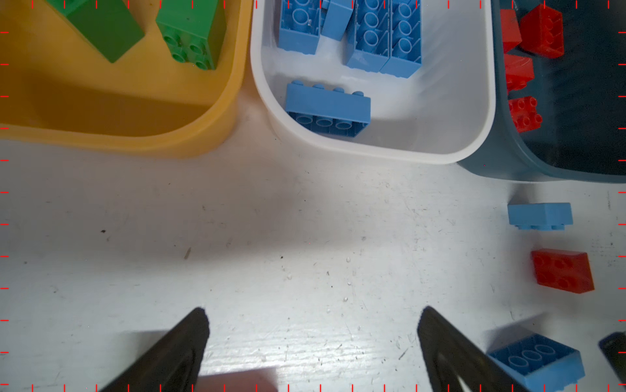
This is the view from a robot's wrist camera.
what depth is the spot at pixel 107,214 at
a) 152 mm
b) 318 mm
a) 152 mm
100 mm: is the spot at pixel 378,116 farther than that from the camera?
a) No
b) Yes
b) Yes
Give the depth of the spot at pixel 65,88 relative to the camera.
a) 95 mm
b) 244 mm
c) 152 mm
c) 152 mm
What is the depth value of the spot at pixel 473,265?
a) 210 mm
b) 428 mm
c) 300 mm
a) 210 mm
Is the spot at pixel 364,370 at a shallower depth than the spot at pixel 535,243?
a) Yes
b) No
a) Yes
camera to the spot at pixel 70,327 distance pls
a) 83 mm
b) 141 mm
b) 141 mm
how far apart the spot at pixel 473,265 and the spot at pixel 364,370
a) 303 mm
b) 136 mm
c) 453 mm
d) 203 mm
b) 136 mm
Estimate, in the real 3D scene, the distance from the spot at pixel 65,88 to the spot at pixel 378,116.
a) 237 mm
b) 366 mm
a) 237 mm
